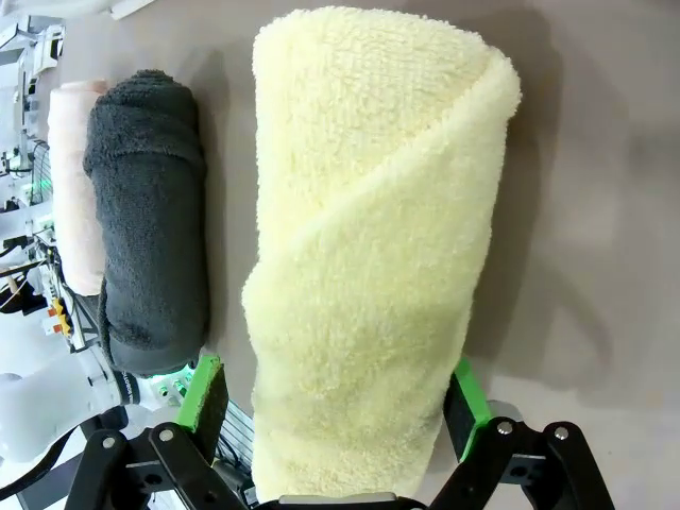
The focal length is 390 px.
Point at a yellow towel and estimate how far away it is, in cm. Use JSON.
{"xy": [386, 108], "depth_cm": 8.5}
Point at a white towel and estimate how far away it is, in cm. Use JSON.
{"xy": [71, 101], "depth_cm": 25.5}
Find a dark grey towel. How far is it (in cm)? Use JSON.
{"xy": [145, 165], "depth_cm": 19.3}
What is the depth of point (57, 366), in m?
0.474
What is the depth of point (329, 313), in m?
0.099
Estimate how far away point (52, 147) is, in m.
0.277
